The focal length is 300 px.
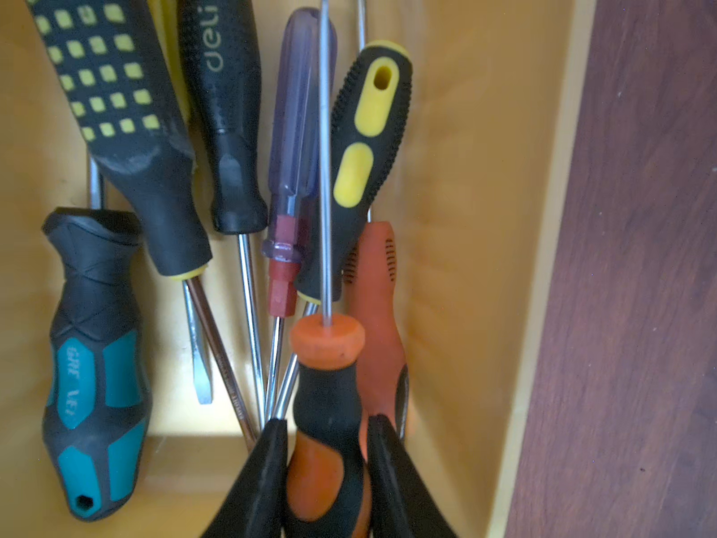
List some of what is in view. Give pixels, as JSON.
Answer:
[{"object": "orange-and-black screwdriver", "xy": [326, 372]}]

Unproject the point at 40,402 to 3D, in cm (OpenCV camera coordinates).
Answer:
(-11.3, 4.4, 9.7)

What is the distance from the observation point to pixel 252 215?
0.107 m

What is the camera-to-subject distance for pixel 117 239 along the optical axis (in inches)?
3.69

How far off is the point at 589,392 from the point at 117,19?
0.854 ft

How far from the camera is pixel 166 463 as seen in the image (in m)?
0.127

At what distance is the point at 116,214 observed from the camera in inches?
3.73

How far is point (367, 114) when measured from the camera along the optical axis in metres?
0.096

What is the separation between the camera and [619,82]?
16.1 cm

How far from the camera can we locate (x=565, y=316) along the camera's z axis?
178 millimetres

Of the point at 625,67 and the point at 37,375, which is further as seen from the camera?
the point at 625,67

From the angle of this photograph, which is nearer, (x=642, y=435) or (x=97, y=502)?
(x=97, y=502)

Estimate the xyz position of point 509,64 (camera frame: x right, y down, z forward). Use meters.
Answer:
(0.043, -0.055, 0.091)

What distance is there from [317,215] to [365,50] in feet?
0.169

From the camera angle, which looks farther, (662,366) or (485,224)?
(662,366)

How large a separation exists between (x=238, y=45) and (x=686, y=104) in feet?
0.738

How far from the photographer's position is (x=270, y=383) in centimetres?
12.8

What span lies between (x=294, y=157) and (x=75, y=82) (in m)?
0.061
